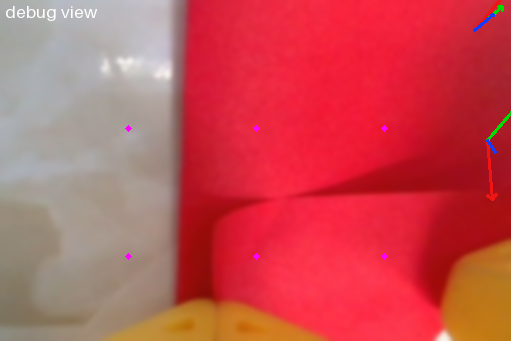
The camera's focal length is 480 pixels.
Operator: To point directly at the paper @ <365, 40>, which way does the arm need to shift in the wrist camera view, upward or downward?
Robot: up
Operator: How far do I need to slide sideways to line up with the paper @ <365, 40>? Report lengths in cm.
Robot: right 3.0cm
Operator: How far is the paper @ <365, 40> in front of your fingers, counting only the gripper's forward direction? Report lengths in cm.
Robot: 2.6cm
